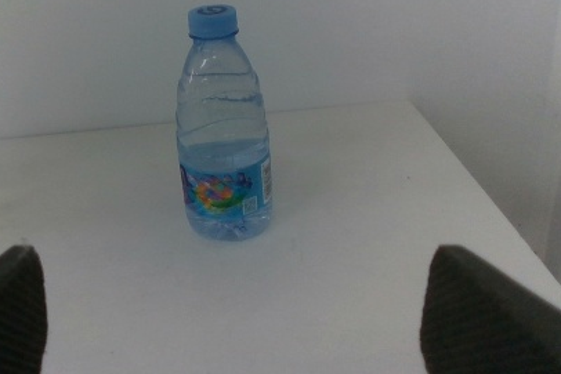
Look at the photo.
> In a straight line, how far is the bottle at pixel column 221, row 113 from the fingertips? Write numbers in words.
twenty-nine centimetres
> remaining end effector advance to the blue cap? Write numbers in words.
twenty-nine centimetres
